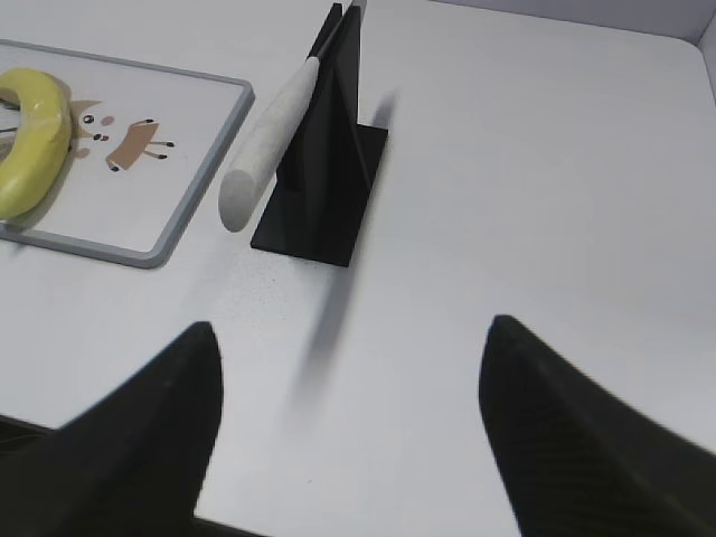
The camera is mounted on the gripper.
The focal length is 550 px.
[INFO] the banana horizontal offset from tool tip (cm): 23.6 left
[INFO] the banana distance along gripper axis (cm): 30.8
